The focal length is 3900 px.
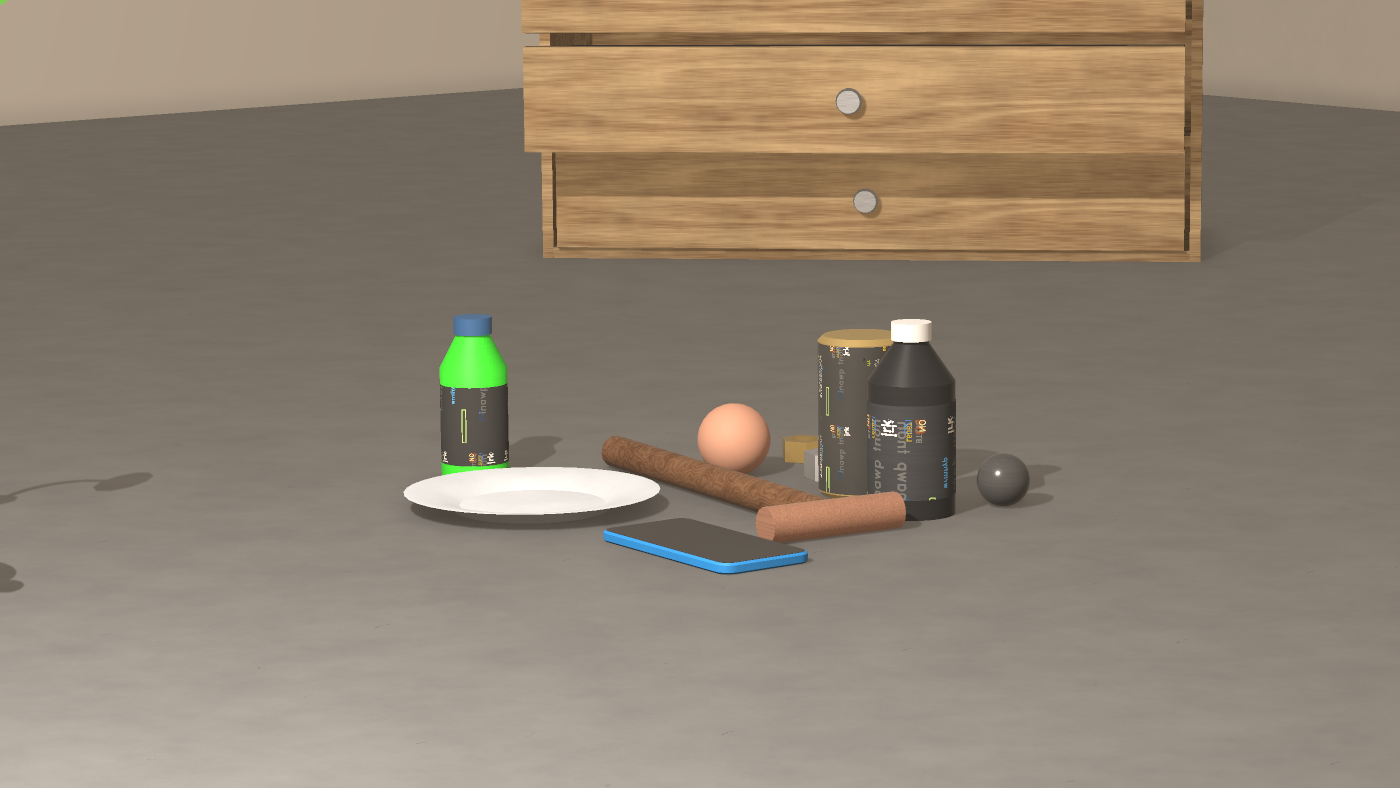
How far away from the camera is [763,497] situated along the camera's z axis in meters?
2.85

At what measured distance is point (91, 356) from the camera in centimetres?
367.9

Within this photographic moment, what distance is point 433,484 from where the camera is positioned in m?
2.94

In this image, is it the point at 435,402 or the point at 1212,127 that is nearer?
the point at 435,402

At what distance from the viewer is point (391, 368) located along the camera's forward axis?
3.59 metres

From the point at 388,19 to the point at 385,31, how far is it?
20 millimetres

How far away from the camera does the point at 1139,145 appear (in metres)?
4.05

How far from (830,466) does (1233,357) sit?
782 millimetres

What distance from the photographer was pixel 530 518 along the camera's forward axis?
284.7 cm

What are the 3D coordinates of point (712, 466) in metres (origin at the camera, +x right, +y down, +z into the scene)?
(0.009, 0.055, 2.936)

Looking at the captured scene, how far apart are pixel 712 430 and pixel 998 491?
9.87 inches

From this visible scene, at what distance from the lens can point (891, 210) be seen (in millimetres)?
4297

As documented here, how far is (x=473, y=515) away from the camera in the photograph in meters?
2.86

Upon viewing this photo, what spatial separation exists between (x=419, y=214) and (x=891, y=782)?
8.993 ft

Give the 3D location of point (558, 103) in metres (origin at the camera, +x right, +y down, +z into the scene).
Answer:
(-0.150, -0.307, 4.125)

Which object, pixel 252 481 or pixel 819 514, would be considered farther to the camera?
pixel 252 481
